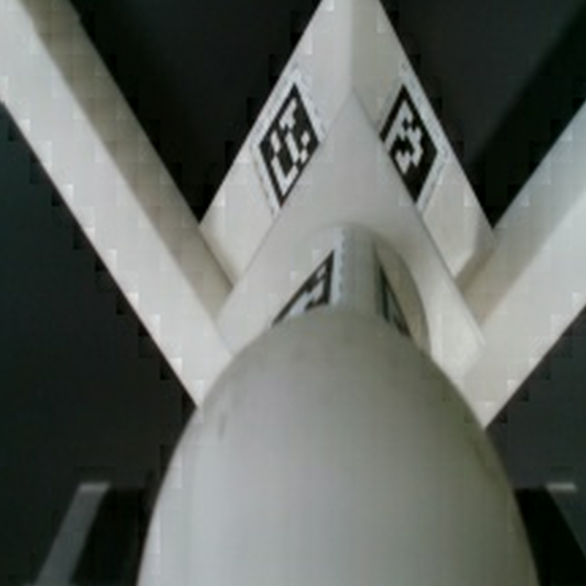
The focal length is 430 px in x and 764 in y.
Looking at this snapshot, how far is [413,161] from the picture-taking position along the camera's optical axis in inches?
6.27

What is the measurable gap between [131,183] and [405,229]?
9.7 centimetres

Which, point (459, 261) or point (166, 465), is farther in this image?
point (166, 465)

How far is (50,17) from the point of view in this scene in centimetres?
15.5

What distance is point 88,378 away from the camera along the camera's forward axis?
0.208m

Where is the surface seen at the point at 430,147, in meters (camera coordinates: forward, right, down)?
(0.162, 0.052, -0.031)

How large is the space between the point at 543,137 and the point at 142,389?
0.610 feet

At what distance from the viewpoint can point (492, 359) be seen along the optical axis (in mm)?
158

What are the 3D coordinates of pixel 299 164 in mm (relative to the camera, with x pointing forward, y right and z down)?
(160, 3, -27)

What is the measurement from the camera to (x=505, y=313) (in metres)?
0.154

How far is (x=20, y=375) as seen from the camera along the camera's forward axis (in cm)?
21.0

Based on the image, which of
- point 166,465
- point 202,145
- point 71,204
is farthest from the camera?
point 166,465

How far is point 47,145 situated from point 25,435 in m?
0.107

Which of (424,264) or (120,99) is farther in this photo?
(120,99)

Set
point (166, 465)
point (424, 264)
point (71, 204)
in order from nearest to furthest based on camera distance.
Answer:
point (424, 264) → point (71, 204) → point (166, 465)

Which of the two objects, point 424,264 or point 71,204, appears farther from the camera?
point 71,204

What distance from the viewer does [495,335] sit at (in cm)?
15.6

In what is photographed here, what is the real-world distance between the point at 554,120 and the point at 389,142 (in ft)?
0.226

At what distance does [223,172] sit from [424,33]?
8.6 cm

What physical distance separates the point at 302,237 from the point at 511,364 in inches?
3.50

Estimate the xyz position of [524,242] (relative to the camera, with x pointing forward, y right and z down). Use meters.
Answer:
(0.159, 0.086, -0.010)

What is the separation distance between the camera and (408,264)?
120 millimetres

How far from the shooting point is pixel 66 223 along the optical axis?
0.192m
